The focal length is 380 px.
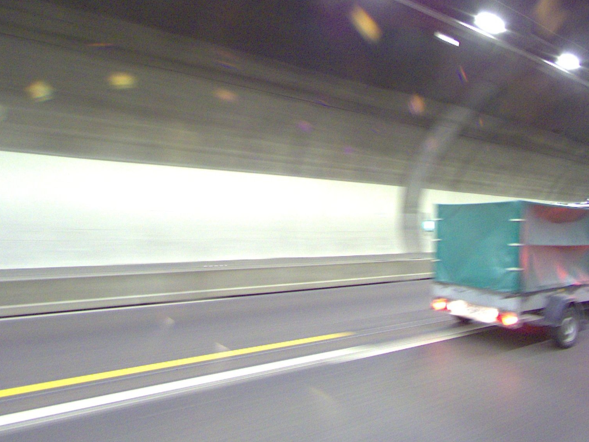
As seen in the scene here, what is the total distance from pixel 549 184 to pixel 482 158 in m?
8.45

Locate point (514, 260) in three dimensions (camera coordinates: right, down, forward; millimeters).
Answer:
(2634, 457, 4712)

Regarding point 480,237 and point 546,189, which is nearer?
point 480,237

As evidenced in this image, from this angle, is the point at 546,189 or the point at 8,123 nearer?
the point at 8,123

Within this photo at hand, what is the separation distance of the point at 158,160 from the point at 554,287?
1031 cm

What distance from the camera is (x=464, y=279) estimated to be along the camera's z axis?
159 inches

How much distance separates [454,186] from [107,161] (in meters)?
16.3

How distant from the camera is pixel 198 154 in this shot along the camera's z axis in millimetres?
12222

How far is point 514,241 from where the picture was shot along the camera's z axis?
4667 millimetres

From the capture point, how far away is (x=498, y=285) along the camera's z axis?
14.5ft

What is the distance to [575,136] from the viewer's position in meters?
21.8

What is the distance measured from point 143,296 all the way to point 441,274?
4890 mm

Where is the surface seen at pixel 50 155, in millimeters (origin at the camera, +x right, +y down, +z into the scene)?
(-6621, -1699, 10097)

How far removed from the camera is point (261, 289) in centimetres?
783

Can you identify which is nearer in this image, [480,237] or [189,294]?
[480,237]

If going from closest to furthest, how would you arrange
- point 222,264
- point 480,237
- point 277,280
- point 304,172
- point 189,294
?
point 480,237, point 189,294, point 277,280, point 222,264, point 304,172

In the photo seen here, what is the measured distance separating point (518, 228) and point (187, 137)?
9.60 meters

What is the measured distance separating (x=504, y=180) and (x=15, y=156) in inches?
893

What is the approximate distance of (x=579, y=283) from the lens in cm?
569

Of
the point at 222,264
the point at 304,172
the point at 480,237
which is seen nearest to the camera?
the point at 480,237

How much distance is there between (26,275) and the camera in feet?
32.0

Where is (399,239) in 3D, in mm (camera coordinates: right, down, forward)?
(1207, 205, 4468)

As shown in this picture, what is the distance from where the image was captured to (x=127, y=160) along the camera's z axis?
11202 millimetres
